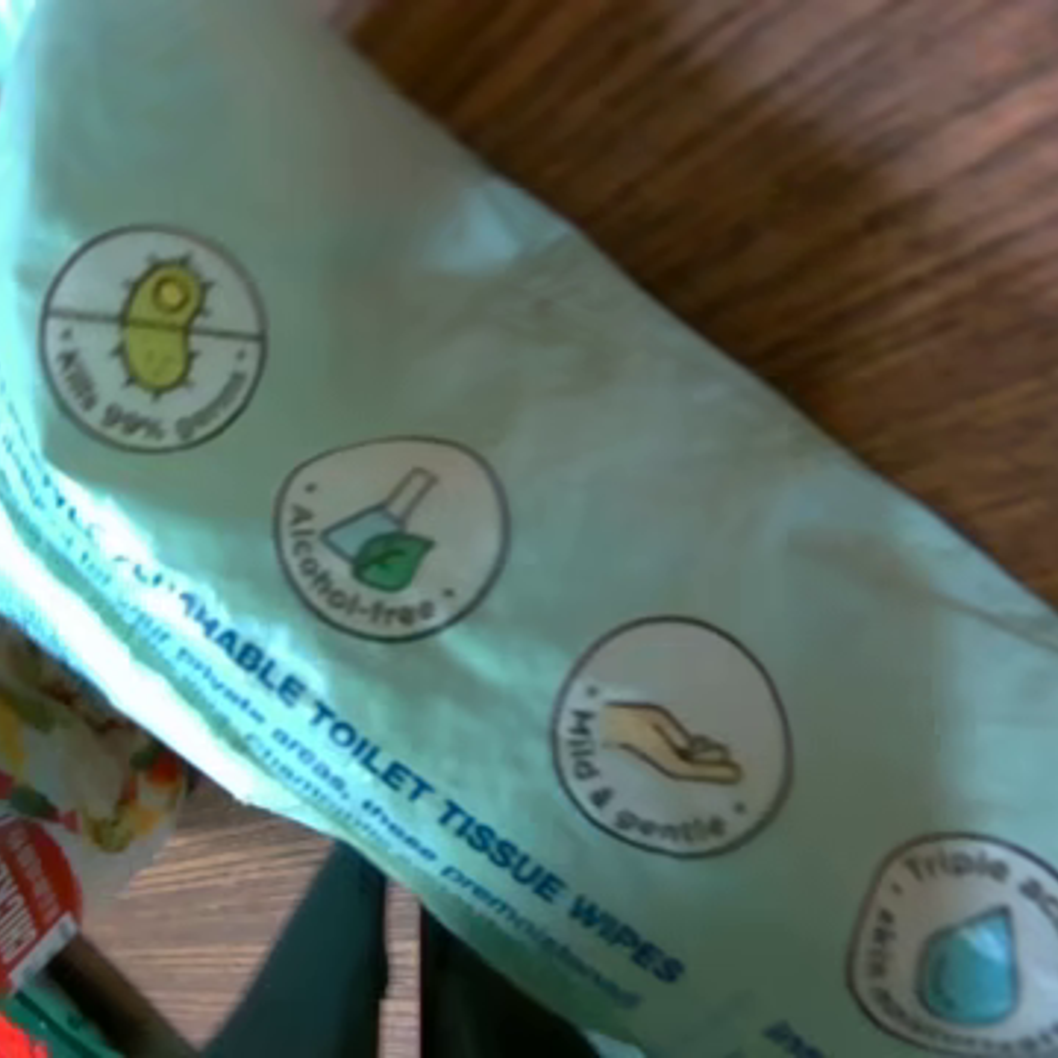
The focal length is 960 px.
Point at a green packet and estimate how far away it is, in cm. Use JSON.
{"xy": [421, 530], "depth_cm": 6.0}
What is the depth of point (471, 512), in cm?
6.0
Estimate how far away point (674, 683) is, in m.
0.060
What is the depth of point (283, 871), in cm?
15.5
